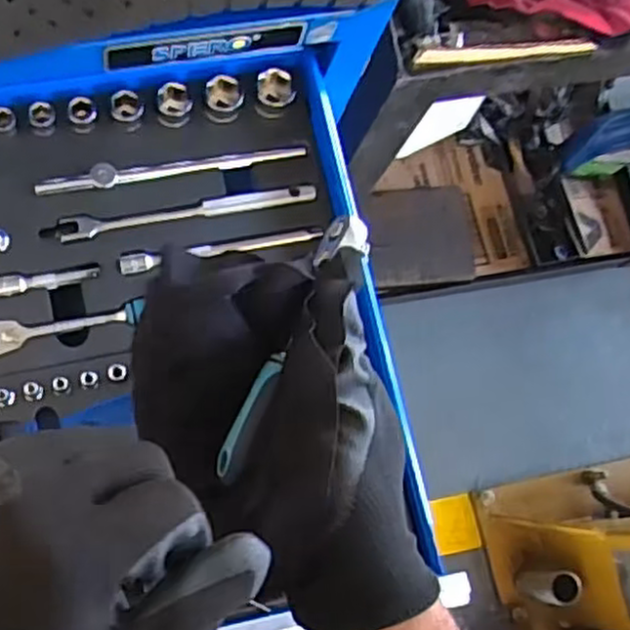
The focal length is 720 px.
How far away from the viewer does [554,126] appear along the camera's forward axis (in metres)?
1.67

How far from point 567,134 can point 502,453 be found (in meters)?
0.69

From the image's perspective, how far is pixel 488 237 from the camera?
1591 millimetres

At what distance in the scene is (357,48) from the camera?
57.7cm

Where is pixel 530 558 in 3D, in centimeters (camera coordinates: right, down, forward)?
(40.9, 47.3, 141.8)

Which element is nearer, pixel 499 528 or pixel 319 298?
pixel 319 298

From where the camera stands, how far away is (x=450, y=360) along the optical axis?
5.451ft

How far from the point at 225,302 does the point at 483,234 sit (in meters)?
1.34

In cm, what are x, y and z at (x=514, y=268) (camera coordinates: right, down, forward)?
(39.1, -8.4, 157.1)

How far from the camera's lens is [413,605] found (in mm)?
315

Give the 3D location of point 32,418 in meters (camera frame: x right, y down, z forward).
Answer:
(-0.191, 0.069, 0.462)

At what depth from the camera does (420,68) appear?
0.66 meters

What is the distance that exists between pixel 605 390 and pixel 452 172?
55.9 cm

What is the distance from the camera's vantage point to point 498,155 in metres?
1.66

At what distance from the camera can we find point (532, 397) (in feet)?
5.35

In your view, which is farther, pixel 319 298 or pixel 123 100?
pixel 123 100

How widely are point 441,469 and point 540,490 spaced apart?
23.9 centimetres

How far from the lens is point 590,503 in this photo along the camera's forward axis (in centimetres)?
145.2

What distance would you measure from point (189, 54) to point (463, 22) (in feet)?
0.94

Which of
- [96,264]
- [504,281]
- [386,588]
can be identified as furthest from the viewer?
[504,281]

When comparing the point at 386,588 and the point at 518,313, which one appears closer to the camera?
the point at 386,588

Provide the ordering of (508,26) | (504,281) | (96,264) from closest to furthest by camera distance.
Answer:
(96,264) < (508,26) < (504,281)

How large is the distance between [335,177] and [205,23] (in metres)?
0.14
